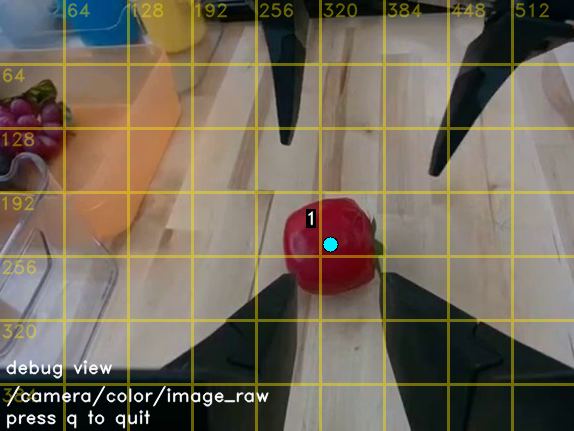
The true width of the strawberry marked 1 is 6 centimeters.
